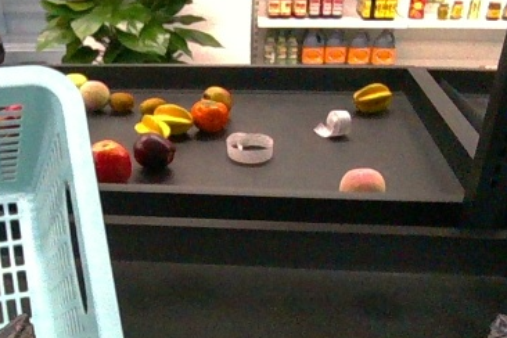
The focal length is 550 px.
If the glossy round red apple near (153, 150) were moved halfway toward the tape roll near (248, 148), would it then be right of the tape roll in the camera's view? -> no
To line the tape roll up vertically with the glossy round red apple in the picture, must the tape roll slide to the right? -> no
